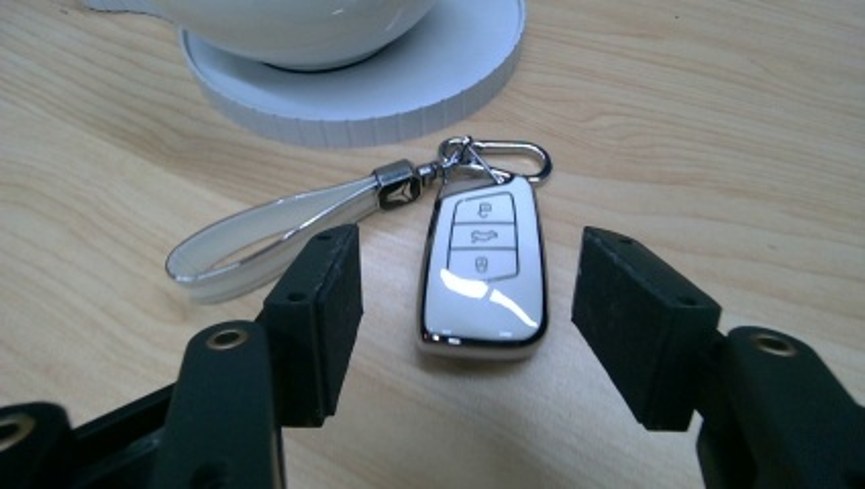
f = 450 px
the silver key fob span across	37 millimetres.
